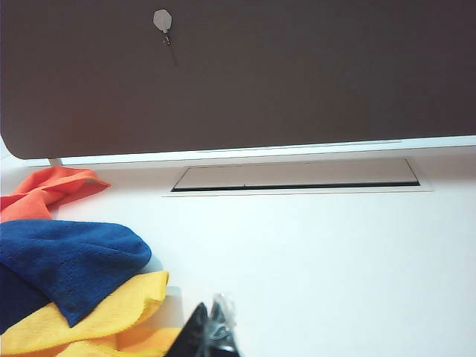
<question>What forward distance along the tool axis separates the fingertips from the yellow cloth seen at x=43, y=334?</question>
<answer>9.7 centimetres</answer>
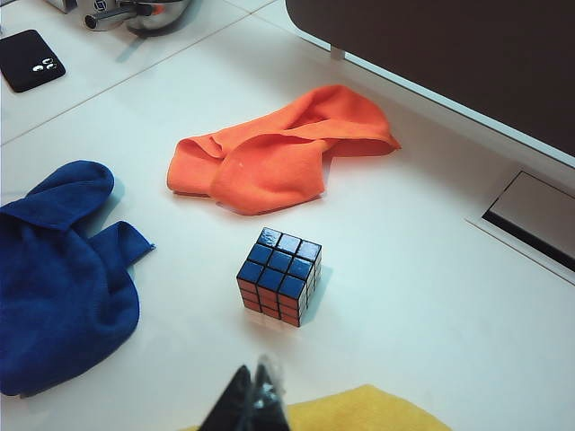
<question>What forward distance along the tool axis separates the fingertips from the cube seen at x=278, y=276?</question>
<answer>20.4 centimetres</answer>
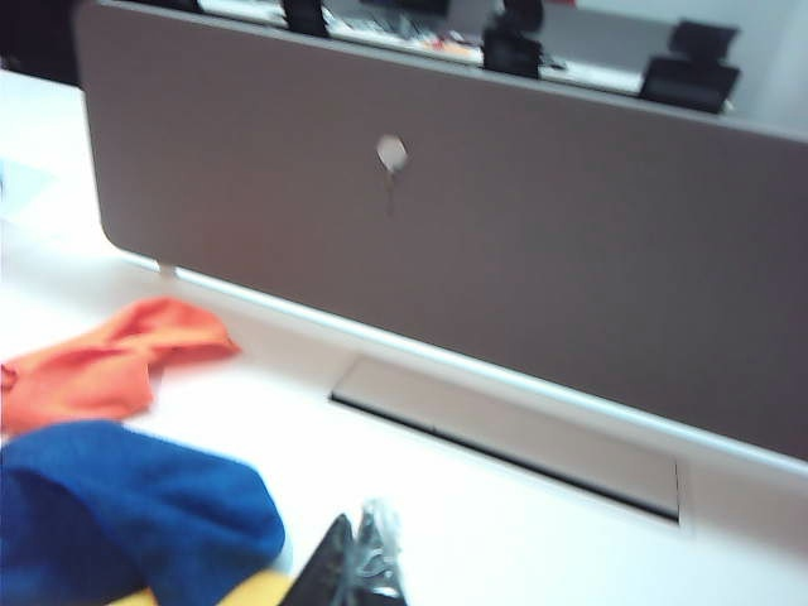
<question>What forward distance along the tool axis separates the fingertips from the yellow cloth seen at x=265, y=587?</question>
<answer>17.9 centimetres</answer>
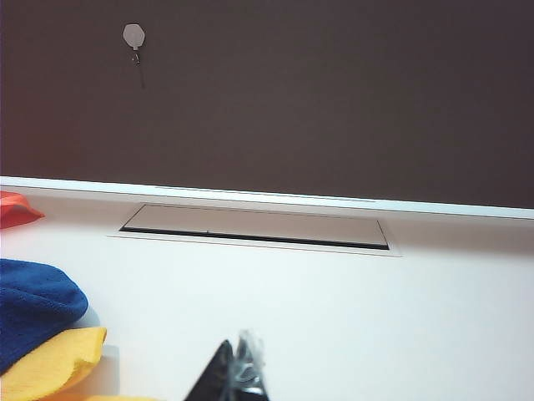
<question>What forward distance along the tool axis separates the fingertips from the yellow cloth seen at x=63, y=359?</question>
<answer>10.6 centimetres</answer>
